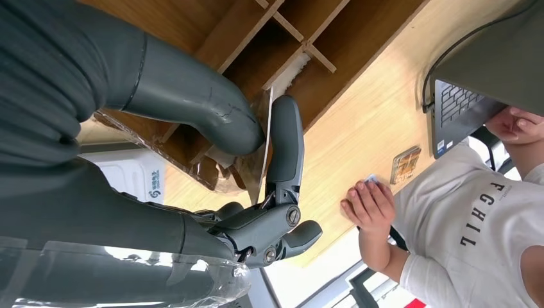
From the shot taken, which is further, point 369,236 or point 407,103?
point 369,236

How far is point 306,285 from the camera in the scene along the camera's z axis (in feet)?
9.672

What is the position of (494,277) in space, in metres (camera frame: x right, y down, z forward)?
(0.538, 0.290, 0.661)

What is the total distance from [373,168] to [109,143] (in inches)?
17.26

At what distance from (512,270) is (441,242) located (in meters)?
0.150

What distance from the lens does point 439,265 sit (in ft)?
2.421

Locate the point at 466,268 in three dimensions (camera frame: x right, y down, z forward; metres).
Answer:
(0.490, 0.281, 0.692)

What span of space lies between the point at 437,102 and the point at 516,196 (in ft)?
1.625

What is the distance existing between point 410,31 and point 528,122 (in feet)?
1.252

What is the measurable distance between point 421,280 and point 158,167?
0.760 metres

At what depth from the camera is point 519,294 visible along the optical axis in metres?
0.633

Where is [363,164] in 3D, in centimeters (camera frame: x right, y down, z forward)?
(16.5, 1.3, 50.0)

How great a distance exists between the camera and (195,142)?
18.4 centimetres

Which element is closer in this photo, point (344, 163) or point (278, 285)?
point (344, 163)

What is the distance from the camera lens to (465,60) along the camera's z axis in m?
0.390

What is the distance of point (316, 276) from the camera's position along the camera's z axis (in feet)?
9.574

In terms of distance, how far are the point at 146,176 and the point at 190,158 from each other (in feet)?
0.393

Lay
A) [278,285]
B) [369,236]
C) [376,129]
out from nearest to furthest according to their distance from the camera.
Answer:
[376,129] → [369,236] → [278,285]

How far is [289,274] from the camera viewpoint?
2.571m

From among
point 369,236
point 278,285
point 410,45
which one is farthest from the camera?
point 278,285

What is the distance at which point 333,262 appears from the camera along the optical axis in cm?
287.2

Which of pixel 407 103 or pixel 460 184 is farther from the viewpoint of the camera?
pixel 460 184

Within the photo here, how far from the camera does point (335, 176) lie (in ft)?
1.583
